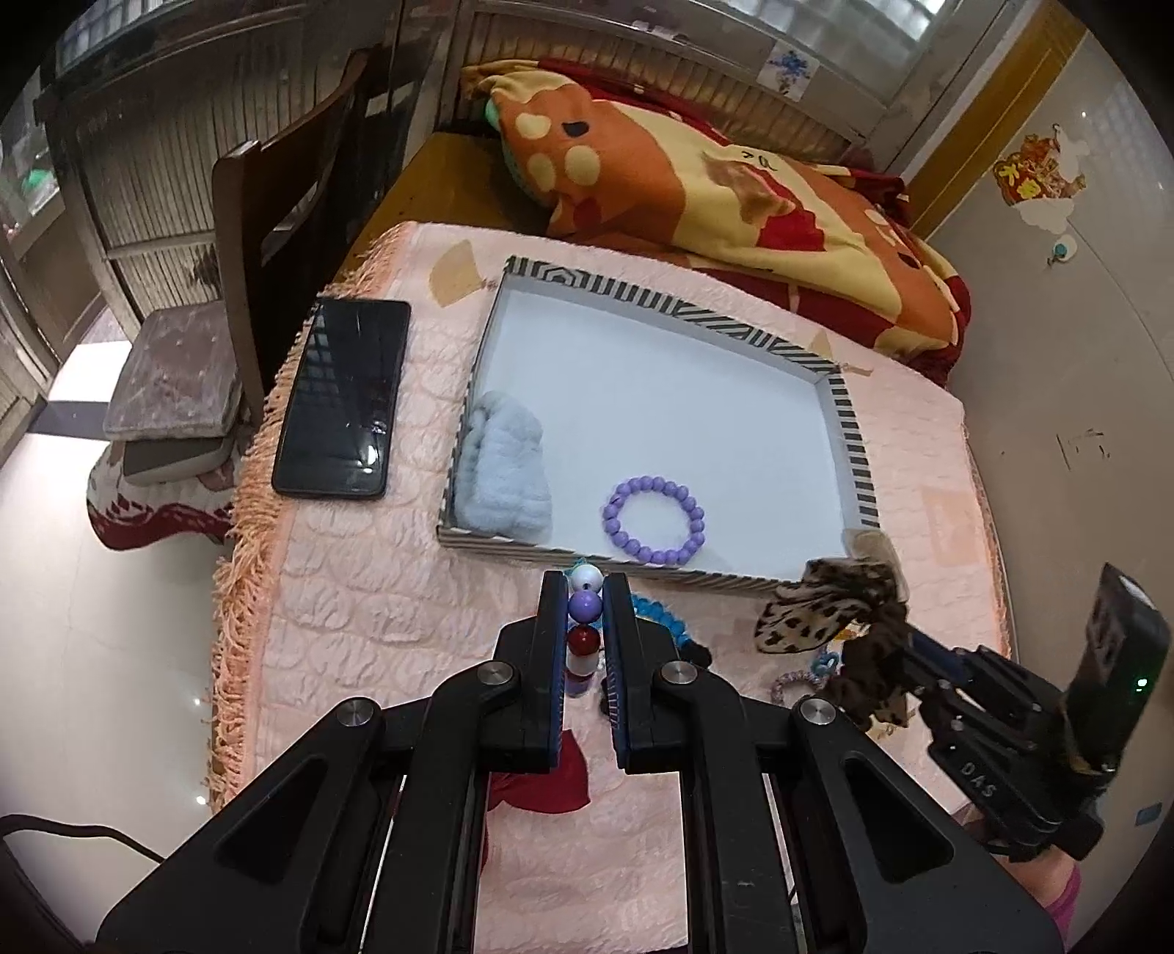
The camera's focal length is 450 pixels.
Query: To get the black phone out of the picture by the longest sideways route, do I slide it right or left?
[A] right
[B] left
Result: [A] right
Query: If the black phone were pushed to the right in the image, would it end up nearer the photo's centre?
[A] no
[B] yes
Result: [B] yes
